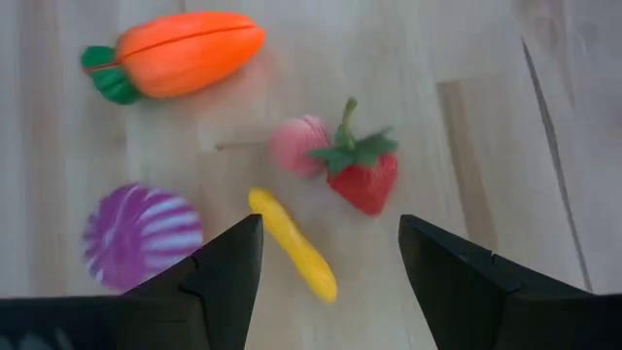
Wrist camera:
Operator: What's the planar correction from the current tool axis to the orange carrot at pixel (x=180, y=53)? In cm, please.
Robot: Move the gripper 7.4 centimeters to the left and 5.8 centimeters up.
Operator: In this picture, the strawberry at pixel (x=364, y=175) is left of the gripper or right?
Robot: Hmm, right.
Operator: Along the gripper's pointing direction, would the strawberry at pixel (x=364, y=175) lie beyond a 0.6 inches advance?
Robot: yes
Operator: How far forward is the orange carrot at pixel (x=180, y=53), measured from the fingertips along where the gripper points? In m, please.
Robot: 0.069 meters or so.
